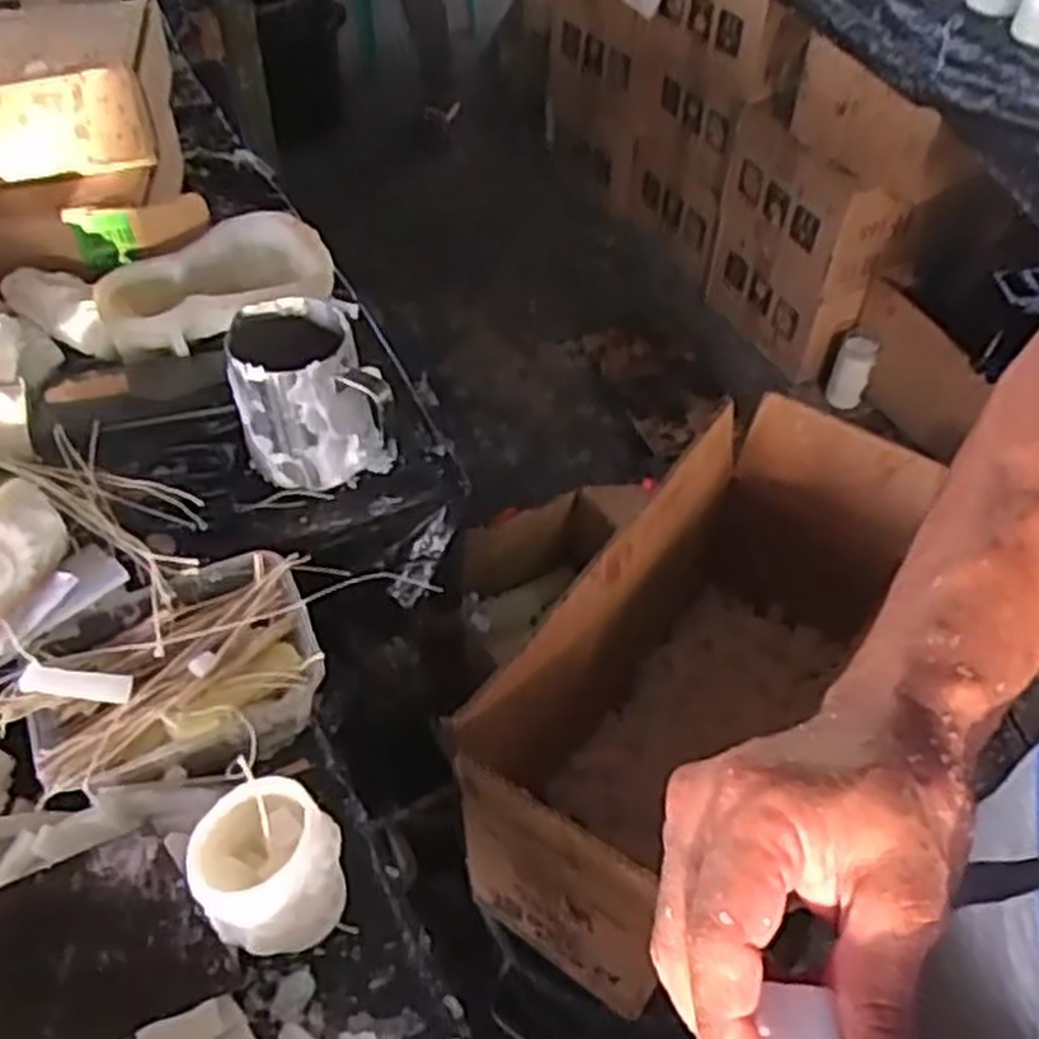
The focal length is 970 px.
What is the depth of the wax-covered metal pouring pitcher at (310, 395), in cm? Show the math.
Opposite edges: (310, 298), (310, 493)
Physical span ~ 13.5 cm
Apparent span = 493 - 298 = 195 px
Depth = focal length * physical span / apparent span = 970 * 13.5 / 195 = 67.2 cm
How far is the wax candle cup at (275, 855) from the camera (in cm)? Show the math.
Opposite edges: (265, 776), (265, 957)
Physical span ~ 9.7 cm
Apparent span = 957 - 776 = 181 px
Depth = focal length * physical span / apparent span = 970 * 9.7 / 181 = 52.0 cm
